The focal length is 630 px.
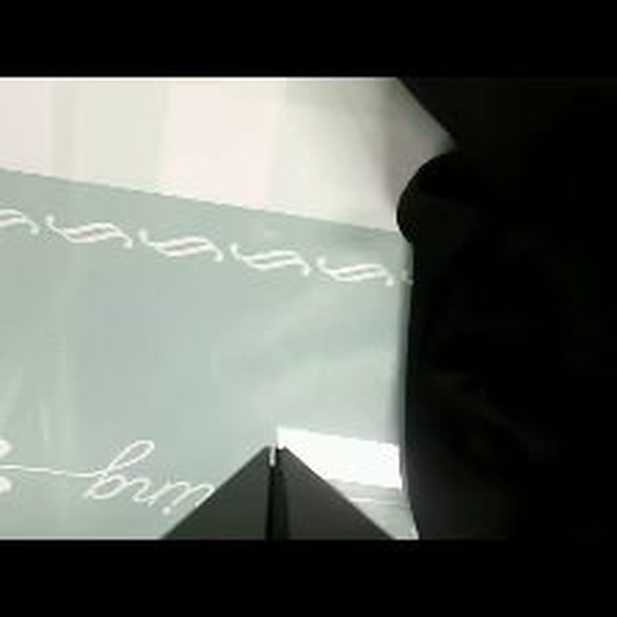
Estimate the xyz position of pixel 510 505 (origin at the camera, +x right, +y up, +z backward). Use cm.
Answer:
(11.0, -7.4, -28.7)

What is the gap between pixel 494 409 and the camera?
272 millimetres

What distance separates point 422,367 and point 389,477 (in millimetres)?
77

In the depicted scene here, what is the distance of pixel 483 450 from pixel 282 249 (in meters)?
0.127

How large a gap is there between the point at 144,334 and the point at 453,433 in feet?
0.475

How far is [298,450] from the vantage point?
1.030 feet

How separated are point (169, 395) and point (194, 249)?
72 millimetres

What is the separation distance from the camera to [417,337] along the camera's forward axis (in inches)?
10.95

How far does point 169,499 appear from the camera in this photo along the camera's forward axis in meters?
0.323

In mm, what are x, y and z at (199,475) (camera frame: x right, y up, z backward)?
(-34, -67, -317)

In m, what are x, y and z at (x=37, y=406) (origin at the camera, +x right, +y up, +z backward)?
(-0.106, -0.029, -0.290)

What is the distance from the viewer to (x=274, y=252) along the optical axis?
26.6 centimetres

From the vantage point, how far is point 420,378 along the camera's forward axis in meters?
0.282

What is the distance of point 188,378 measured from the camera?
291 millimetres

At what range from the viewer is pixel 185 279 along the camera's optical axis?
0.268 metres

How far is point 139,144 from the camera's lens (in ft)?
0.791

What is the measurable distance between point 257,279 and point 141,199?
5.8cm

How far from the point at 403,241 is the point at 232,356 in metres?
0.091
